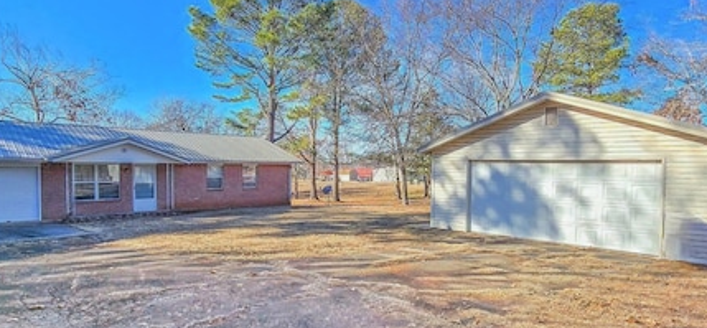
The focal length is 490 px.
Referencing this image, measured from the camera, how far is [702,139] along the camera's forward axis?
8.36 m

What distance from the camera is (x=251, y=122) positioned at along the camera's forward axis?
2760 cm

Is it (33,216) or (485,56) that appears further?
(485,56)

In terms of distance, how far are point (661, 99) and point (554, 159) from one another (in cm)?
1035

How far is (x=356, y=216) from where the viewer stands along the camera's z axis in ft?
56.7

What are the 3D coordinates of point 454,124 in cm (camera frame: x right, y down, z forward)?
(472, -183, 2294)

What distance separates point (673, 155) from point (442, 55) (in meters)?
13.2

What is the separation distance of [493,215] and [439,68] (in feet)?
36.4

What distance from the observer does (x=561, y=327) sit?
189 inches

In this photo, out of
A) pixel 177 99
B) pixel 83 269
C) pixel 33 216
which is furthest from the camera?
pixel 177 99

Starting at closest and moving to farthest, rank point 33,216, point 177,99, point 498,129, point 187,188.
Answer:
point 498,129
point 33,216
point 187,188
point 177,99

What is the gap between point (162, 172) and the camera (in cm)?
1810

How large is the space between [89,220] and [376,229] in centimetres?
923

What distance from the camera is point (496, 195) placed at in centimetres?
1169

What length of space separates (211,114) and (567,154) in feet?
99.4

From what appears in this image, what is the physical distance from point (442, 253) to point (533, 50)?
46.2ft

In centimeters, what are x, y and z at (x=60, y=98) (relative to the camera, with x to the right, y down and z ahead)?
(-1548, -345, 2700)

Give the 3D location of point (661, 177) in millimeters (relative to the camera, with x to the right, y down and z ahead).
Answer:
(5726, 246, 8909)

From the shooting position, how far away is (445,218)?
12.8m

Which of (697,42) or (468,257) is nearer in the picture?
(468,257)

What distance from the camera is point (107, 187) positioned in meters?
16.7

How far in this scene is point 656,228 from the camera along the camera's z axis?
9.01 m
